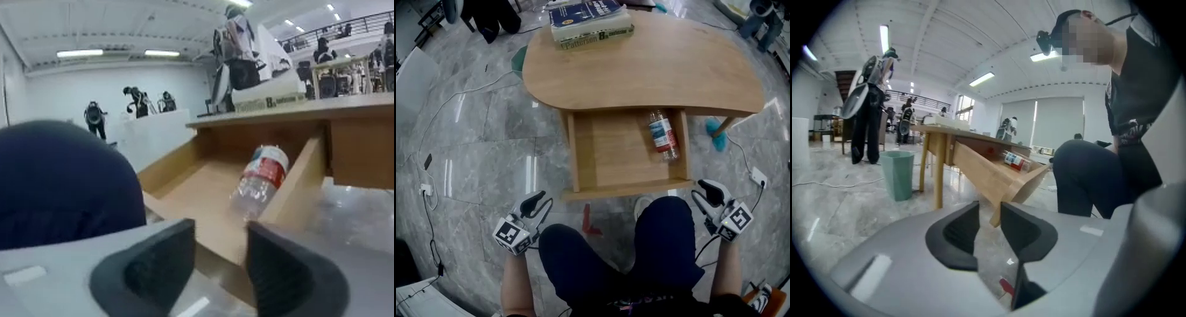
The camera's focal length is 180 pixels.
> Quick one: depth of the point at column 77, row 67 in cm? Roughly is fine.
426
> Which one is farther, camera-wise: the point at column 336, row 191 or the point at column 70, row 69?
point at column 70, row 69
> From the camera, how far is the point at column 82, row 77 in cm? Roughly is fine.
446
> Pick the farther one: the point at column 373, row 40 or the point at column 168, row 147.
point at column 373, row 40
> The point at column 82, row 77 to the point at column 373, row 40, how far in cm? Roughly is fine.
1173
> What's the camera depth reading for the point at column 152, row 173 in cm? Roughly is fine.
42
> Measure how far the point at column 77, row 67 and the point at column 152, row 173 are from each other. Use cm. Roughly is fine.
574
